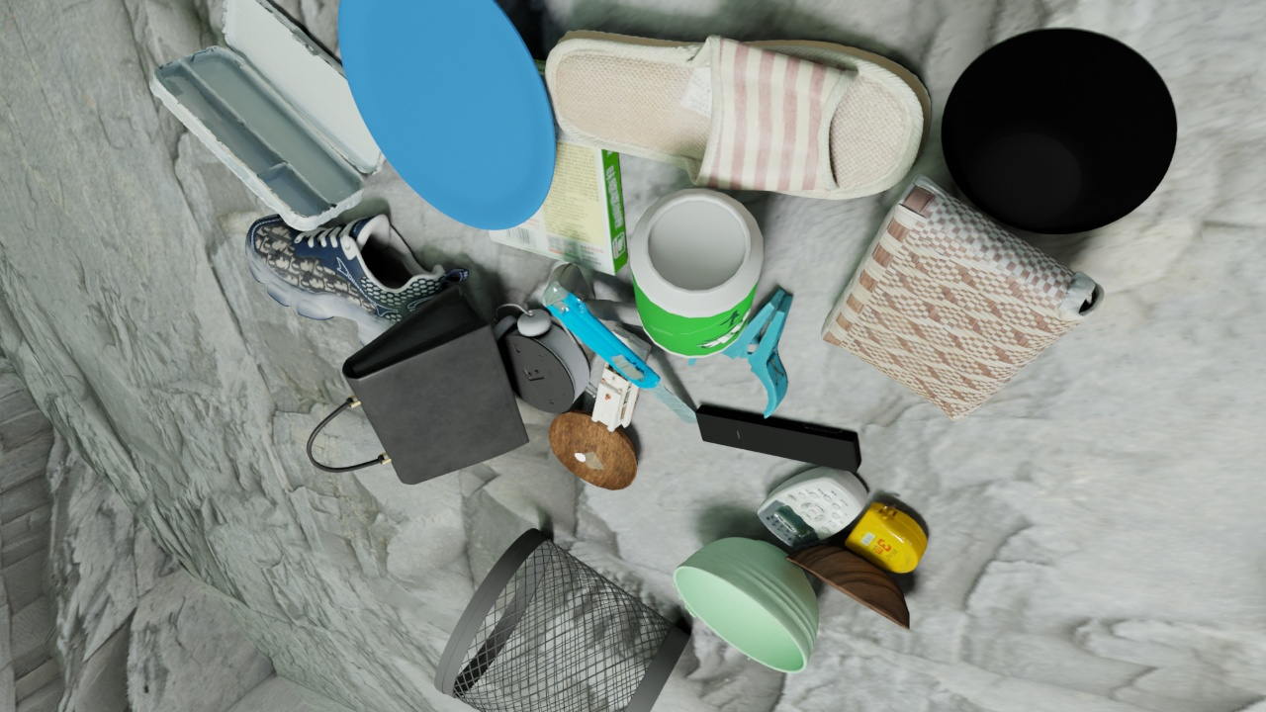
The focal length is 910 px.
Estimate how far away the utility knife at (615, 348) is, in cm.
77.6
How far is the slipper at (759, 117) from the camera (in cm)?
58.8
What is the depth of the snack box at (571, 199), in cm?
73.3
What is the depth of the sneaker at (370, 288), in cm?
93.4
